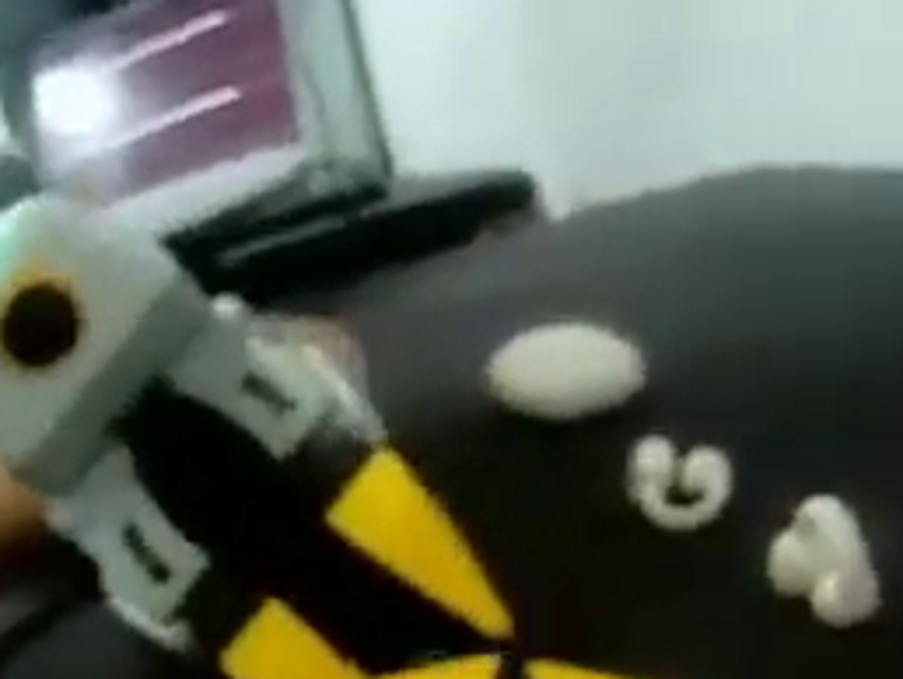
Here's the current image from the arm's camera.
Question: whats closer to the camera the white oval charging case near (572, 369) or the lit monitor near (183, 92)
Reply in plain English.
Answer: It looks like the white oval charging case is nearer.

Question: how long is the thing, the white oval charging case near (572, 369)
Report lengths in millimeters. Reply in plain English.
Answer: Maybe 63 mm.

Question: Please compute the straight-line distance between the white oval charging case near (572, 369) and the lit monitor near (183, 92). Report lengths in millimeters. Reply in plain English.
Answer: ~623 mm

